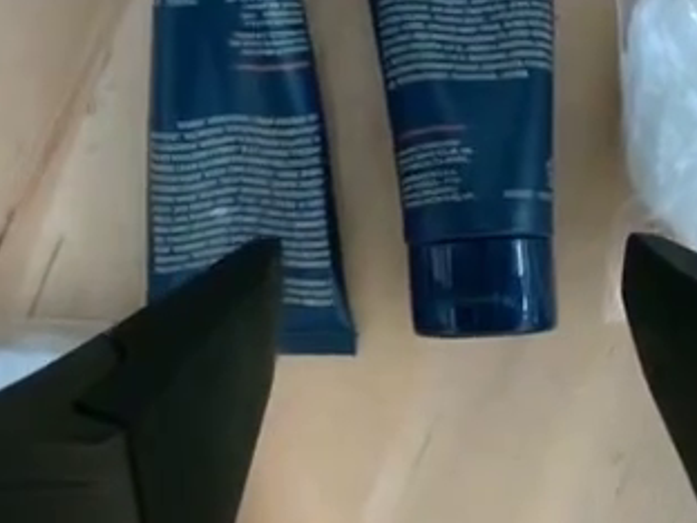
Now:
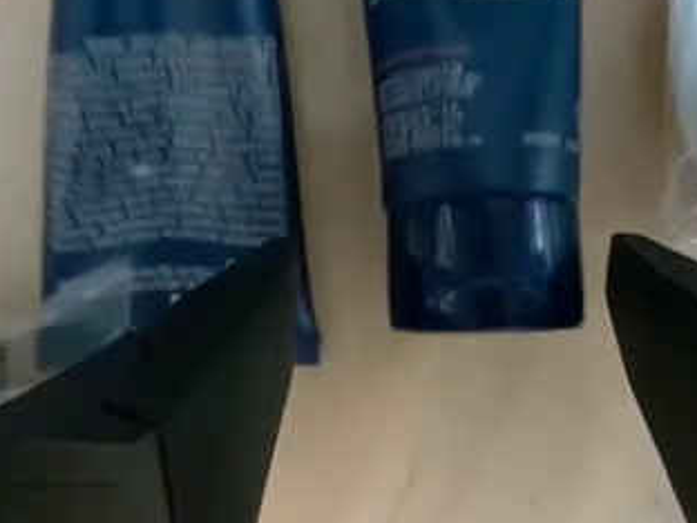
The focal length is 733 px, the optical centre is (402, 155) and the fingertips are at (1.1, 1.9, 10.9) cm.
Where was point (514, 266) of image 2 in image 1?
[501, 288]
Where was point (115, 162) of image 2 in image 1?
[198, 206]
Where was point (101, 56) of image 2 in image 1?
[188, 133]
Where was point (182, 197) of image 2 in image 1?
[248, 231]
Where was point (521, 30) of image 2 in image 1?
[505, 105]
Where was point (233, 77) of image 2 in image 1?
[286, 145]
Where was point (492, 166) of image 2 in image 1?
[483, 215]
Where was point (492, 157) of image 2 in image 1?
[483, 208]
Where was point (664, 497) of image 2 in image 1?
[623, 453]
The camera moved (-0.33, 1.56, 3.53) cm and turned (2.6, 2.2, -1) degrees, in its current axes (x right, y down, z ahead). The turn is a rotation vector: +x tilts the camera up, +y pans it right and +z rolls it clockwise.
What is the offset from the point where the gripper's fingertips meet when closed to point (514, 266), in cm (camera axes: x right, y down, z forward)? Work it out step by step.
In image 1: (501, 288)
Lens distortion: small
Without the rotation = (501, 288) rotated by (-2.6, -2.2, 1) degrees = (471, 323)
Shift in y = 323 - 266 = 57 px
Pixels from centre = 323 - 155 = 168 px
Depth = (focal length × move down - pixels from centre × move ahead) / shift = (733 × 1.56 - 168 × 3.53) / 57 = (1143.48 - 593.04) / 57 = 550.44 / 57 = 9.7 cm
Right of the camera = (x - centre x) × depth / focal length = (514 - 402) × 9.7 / 733 = 1.5 cm
Down from the camera = (y - centre y) × depth / focal length = (266 - 155) × 9.7 / 733 = 1.5 cm
From the fingertips = (right, down, depth) - fingertips = (1.5, 1.5, 9.7) - (1.1, 1.9, 10.9) = (0.4, -0.4, -1.2) cm
Between the fingers? yes
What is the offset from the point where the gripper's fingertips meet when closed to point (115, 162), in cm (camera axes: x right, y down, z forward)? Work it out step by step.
In image 1: (198, 206)
Lens distortion: small
Without the rotation = (198, 206) rotated by (-2.6, -2.2, 1) degrees = (165, 236)
Shift in y = 236 - 162 = 74 px
Pixels from centre = 236 - 155 = 81 px
Depth = (focal length × move down - pixels from centre × move ahead) / shift = (733 × 1.56 - 81 × 3.53) / 74 = (1143.48 - 285.93) / 74 = 857.55 / 74 = 11.6 cm
Right of the camera = (x - centre x) × depth / focal length = (115 - 402) × 11.6 / 733 = -4.5 cm
Down from the camera = (y - centre y) × depth / focal length = (162 - 155) × 11.6 / 733 = 0.1 cm
From the fingertips = (right, down, depth) - fingertips = (-4.5, 0.1, 11.6) - (1.1, 1.9, 10.9) = (-5.6, -1.8, 0.7) cm
Between the fingers? no
